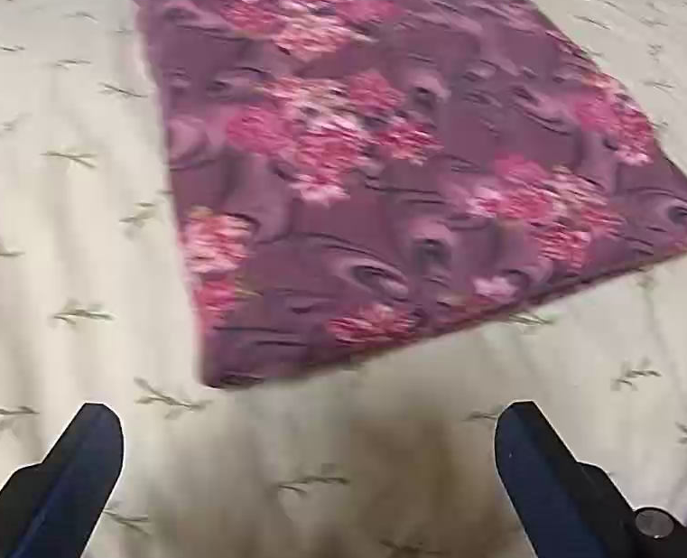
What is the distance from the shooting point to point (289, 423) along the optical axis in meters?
0.178

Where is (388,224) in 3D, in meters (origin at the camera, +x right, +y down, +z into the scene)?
(0.016, -0.019, 0.192)

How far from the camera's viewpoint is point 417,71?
22.2 cm

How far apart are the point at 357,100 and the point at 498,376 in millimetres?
117

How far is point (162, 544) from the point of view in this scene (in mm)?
158

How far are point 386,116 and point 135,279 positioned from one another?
0.114 m

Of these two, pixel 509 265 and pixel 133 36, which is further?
pixel 133 36

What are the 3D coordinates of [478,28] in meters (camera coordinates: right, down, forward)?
(0.069, -0.125, 0.253)

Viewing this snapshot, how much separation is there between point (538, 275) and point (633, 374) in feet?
0.209

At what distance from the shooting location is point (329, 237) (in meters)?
0.185

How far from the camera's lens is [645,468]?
19.8 centimetres

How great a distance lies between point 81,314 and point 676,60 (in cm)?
40.0

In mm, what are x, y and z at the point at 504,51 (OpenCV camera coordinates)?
(79, -110, 246)

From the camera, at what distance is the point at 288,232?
18.1 cm

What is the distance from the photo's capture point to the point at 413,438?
183 millimetres

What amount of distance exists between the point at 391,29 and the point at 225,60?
3.13 inches

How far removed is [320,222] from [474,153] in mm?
74

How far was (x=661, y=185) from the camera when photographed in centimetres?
23.3

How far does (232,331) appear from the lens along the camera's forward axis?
16.6cm

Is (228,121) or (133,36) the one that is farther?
(133,36)
